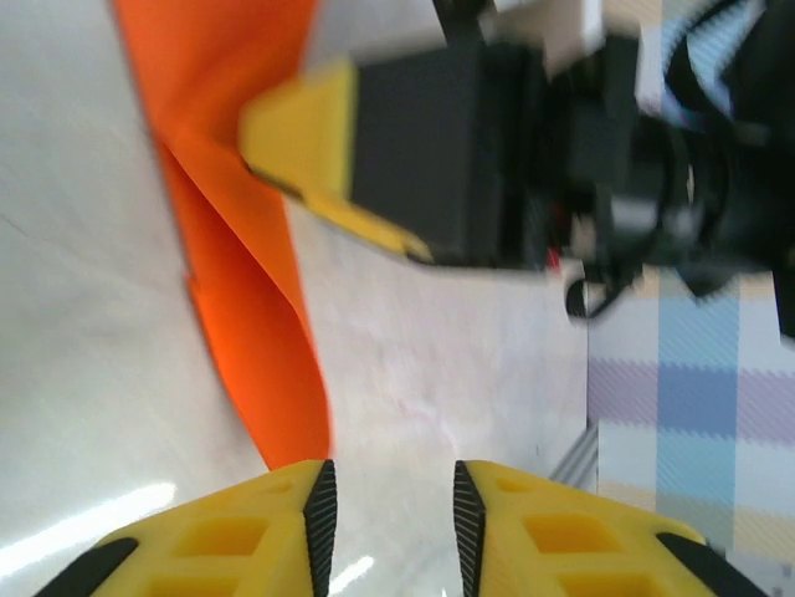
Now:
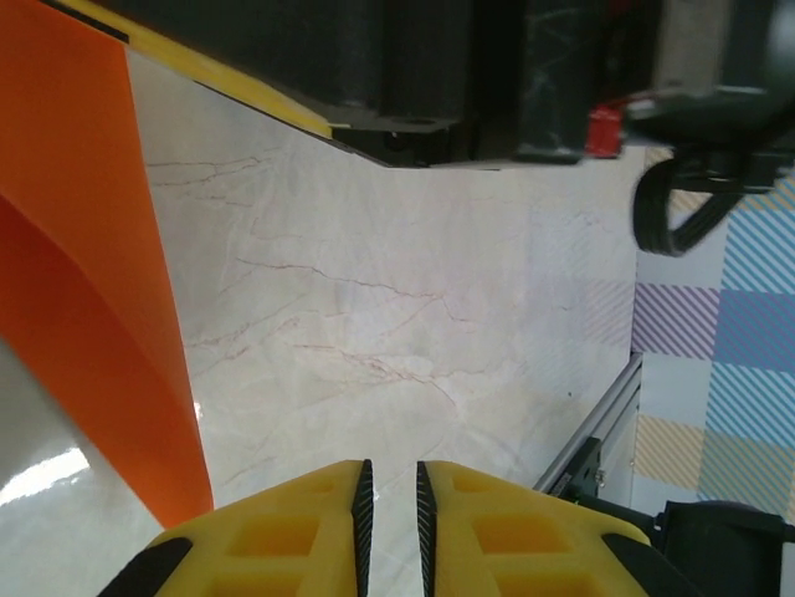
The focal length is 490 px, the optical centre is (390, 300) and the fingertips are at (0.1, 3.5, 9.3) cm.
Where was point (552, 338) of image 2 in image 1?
[522, 400]
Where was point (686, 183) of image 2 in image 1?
[590, 281]
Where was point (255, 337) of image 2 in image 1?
[334, 376]
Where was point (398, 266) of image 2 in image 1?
[416, 336]
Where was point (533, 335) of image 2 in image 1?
[508, 396]
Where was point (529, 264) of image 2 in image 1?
[503, 342]
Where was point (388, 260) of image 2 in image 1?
[410, 331]
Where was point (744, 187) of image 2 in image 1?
[620, 283]
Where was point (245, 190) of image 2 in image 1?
[336, 281]
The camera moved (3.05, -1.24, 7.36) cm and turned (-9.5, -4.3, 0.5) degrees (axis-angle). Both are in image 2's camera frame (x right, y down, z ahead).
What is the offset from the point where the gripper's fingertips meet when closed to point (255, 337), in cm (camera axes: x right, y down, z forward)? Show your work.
Match in image 1: (334, 376)
Lens distortion: small
With the camera's turn undone = (334, 376) rotated by (9.5, 4.3, -0.5) degrees = (372, 294)
Parallax in x = 372 - 255 = 117 px
Pixels from centre = 372 - 390 = -18 px
Depth = (focal length * move right - pixels from centre * move ahead) / parallax = (490 * 3.05 - (-18) * 7.36) / 117 = (1494.5 - (-132.48)) / 117 = 1626.98 / 117 = 13.9 cm
Right of the camera = (x - centre x) * depth / focal length = (255 - 390) * 13.9 / 490 = -3.8 cm
Down from the camera = (y - centre y) * depth / focal length = (337 - 300) * 13.9 / 490 = 1.0 cm
From the fingertips = (right, down, depth) - fingertips = (-3.8, 1.0, 13.9) - (0.1, 3.5, 9.3) = (-3.9, -2.5, 4.6) cm
Between the fingers? no
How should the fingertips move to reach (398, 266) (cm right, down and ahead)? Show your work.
Match in image 1: (416, 336)
Lens distortion: small
With the camera's turn undone = (416, 336) rotated by (9.5, 4.3, -0.5) degrees = (453, 254)
Parallax in x = 453 - 398 = 55 px
Pixels from centre = 453 - 390 = 63 px
Depth = (focal length * move right - pixels from centre * move ahead) / parallax = (490 * 3.05 - 63 * 7.36) / 55 = (1494.5 - 463.68) / 55 = 1030.82 / 55 = 18.7 cm
Right of the camera = (x - centre x) * depth / focal length = (398 - 390) * 18.7 / 490 = 0.3 cm
Down from the camera = (y - centre y) * depth / focal length = (266 - 300) * 18.7 / 490 = -1.3 cm
From the fingertips = (right, down, depth) - fingertips = (0.3, -1.3, 18.7) - (0.1, 3.5, 9.3) = (0.2, -4.8, 9.4) cm
Between the fingers? no
